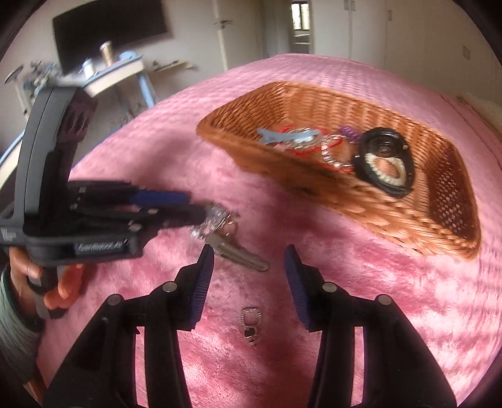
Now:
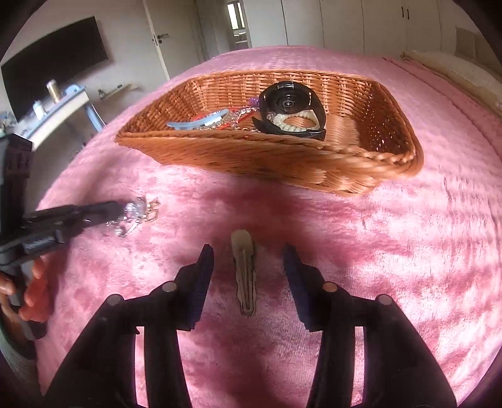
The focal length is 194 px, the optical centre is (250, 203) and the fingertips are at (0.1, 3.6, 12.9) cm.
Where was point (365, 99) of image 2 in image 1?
[440, 158]
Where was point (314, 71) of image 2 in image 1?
[401, 114]
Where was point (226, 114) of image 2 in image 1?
[317, 135]
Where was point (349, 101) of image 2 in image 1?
[424, 153]
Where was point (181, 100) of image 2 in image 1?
[266, 103]
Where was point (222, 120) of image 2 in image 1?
[313, 142]
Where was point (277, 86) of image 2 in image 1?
[382, 131]
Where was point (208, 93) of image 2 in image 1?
[292, 103]
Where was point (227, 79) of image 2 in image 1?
[315, 94]
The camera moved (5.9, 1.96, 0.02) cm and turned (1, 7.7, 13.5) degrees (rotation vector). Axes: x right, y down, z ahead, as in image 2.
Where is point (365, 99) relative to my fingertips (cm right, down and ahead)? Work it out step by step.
Match in image 1: (440, 158)
Lens distortion: too large to triangulate
Estimated depth ~ 18.4 cm
Right of the camera ~ 14.5 cm
Down from the camera ~ -13.0 cm
From the fingertips = (right, down, depth) - fingertips = (14.5, -13.0, 18.4) - (0.1, 3.6, 12.9) = (14.4, -16.6, 5.5) cm
Would closing now pinch that exact spot? no
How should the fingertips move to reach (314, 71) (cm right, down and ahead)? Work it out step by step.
Match in image 1: (401, 114)
Lens distortion: too large to triangulate
Estimated depth ~ 20.0 cm
Right of the camera ~ 8.4 cm
Down from the camera ~ -17.3 cm
From the fingertips = (right, down, depth) - fingertips = (8.4, -17.3, 20.0) - (0.1, 3.6, 12.9) = (8.3, -20.9, 7.1) cm
Would closing now pinch that exact spot? no
